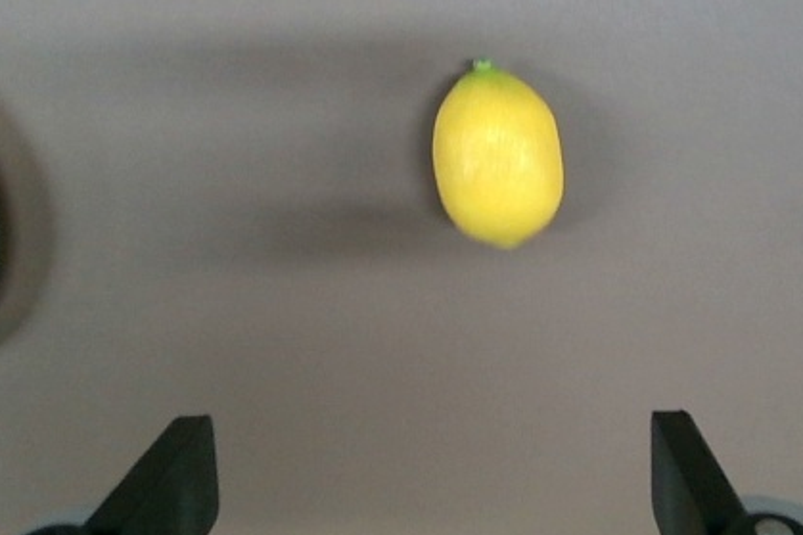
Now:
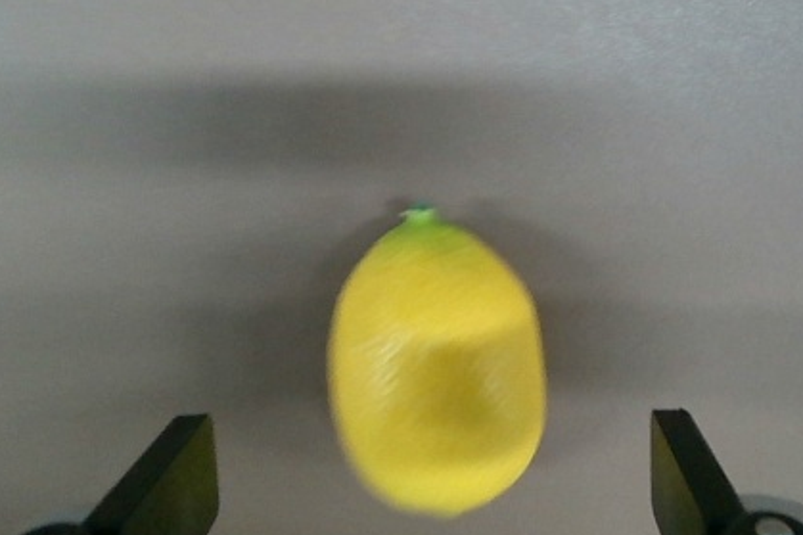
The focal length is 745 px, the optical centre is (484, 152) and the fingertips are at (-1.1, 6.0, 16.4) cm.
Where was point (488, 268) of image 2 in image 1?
[527, 95]
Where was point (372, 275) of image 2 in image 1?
[456, 98]
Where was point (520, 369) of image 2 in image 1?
[548, 152]
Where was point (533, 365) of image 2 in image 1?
[555, 153]
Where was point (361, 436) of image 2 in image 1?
[452, 192]
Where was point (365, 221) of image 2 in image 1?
[447, 75]
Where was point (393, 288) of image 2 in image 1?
[469, 106]
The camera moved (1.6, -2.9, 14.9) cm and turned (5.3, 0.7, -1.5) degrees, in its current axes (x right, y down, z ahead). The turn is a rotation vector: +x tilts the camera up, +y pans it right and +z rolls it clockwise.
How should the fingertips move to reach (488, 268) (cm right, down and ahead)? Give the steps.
Match in image 1: (527, 95)
Lens distortion: small
With the camera's turn undone = (527, 95) rotated by (-5.3, -0.7, 1.5) degrees = (518, 165)
Parallax in y = 165 − 268 = -103 px
Pixels from centre = 165 − 152 = 13 px
Depth = (focal length × move down − pixels from centre × move ahead) ÷ parallax = (745 × (-2.9) − 13 × 14.9) ÷ (-103) = (-2160.5 − 193.7) ÷ (-103) = -2354.2 ÷ (-103) = 22.9 cm
Right of the camera = (x − centre x) × depth ÷ focal length = (488 − 484) × 22.9 ÷ 745 = 0.1 cm
Down from the camera = (y − centre y) × depth ÷ focal length = (268 − 152) × 22.9 ÷ 745 = 3.6 cm
Offset = (right, down, depth) − fingertips = (0.1, 3.6, 22.9) − (-1.1, 6.0, 16.4) = (1.2, -2.4, 6.5) cm
Is that point where the fingertips would close? no
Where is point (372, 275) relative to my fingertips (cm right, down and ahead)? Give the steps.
Match in image 1: (456, 98)
Lens distortion: small
With the camera's turn undone = (456, 98) rotated by (-5.3, -0.7, 1.5) degrees = (447, 166)
Parallax in y = 166 − 275 = -109 px
Pixels from centre = 166 − 152 = 14 px
Depth = (focal length × move down − pixels from centre × move ahead) ÷ parallax = (745 × (-2.9) − 14 × 14.9) ÷ (-109) = (-2160.5 − 208.6) ÷ (-109) = -2369.1 ÷ (-109) = 21.7 cm
Right of the camera = (x − centre x) × depth ÷ focal length = (372 − 484) × 21.7 ÷ 745 = -3.3 cm
Down from the camera = (y − centre y) × depth ÷ focal length = (275 − 152) × 21.7 ÷ 745 = 3.6 cm
Offset = (right, down, depth) − fingertips = (-3.3, 3.6, 21.7) − (-1.1, 6.0, 16.4) = (-2.2, -2.4, 5.3) cm
Is that point where the fingertips would close? no
